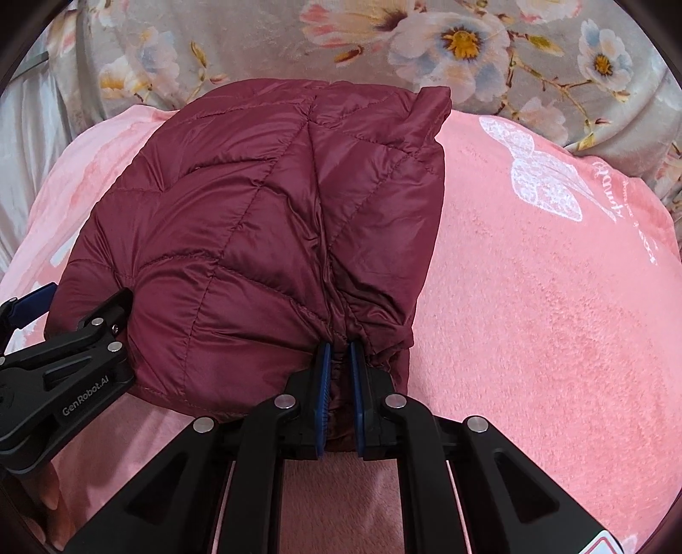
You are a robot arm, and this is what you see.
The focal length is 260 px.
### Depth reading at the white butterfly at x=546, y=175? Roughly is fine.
26 centimeters.

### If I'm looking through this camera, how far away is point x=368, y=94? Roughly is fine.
15 centimeters.

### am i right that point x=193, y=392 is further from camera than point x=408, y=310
No.

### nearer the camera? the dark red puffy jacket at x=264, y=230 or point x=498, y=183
The dark red puffy jacket at x=264, y=230.

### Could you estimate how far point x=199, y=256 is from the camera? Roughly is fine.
10 centimeters.

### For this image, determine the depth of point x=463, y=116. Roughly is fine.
36 centimeters.

